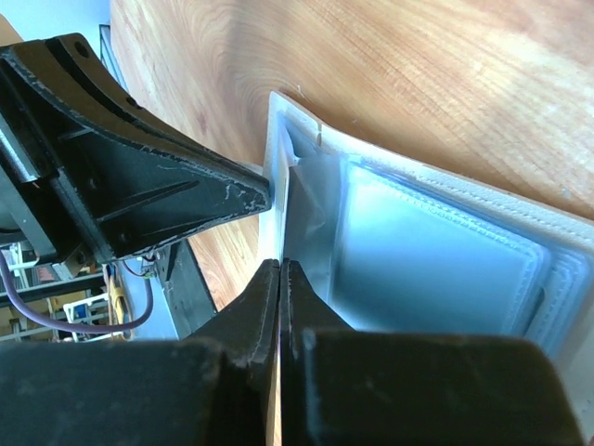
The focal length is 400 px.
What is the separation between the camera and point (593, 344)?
9.0cm

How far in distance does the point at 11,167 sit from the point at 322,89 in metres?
0.131

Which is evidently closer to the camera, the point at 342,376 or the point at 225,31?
the point at 342,376

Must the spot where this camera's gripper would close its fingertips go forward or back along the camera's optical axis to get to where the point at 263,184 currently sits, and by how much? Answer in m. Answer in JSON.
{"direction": "forward", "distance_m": 0.040}

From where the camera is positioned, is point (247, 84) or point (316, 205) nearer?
point (316, 205)

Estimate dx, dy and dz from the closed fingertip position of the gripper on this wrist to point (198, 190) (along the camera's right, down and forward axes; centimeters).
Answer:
(-3.3, -3.2, 3.4)

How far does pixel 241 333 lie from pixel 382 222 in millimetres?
71

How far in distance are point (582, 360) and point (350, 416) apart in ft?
0.286

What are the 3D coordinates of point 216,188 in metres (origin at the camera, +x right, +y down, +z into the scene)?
(-0.037, -0.016, 0.183)

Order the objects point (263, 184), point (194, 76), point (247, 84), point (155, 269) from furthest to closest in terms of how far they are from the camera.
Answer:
point (155, 269), point (194, 76), point (247, 84), point (263, 184)

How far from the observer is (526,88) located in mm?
95

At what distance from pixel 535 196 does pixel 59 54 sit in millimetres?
187

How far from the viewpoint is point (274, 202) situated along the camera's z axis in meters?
0.187

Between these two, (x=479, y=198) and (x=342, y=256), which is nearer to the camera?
(x=479, y=198)

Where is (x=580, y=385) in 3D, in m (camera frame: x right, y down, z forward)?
(0.064, 0.037, 0.093)

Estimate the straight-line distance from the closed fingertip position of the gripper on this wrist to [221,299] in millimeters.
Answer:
164

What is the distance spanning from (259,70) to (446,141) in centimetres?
11.7

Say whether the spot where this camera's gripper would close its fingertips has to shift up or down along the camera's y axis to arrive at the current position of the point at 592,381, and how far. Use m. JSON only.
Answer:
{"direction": "down", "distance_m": 0.018}

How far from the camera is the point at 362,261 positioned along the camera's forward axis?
0.143m

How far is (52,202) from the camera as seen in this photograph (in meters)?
0.172

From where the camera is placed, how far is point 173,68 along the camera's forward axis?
317 mm

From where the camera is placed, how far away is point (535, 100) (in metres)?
0.093

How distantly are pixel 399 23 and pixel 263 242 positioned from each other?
13.3 cm

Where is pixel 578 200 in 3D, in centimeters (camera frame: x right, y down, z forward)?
(6.2, -0.5, 8.9)

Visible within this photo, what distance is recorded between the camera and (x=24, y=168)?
155 mm

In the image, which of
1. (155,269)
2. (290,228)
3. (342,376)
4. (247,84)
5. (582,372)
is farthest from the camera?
(155,269)

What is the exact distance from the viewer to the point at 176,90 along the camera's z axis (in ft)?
1.036
